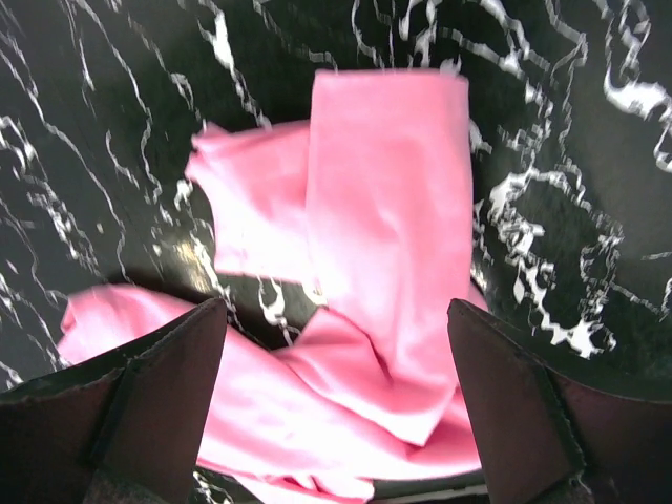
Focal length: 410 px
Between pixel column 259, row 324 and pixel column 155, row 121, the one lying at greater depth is pixel column 259, row 324.
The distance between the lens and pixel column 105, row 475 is 7.4 centimetres.
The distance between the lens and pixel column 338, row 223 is 23.7 centimetres.
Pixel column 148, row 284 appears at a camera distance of 32.5 centimetres.
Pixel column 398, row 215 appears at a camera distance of 23.0 centimetres.
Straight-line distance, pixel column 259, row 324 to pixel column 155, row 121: 16.3 centimetres.
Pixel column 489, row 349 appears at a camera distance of 11.0 centimetres.
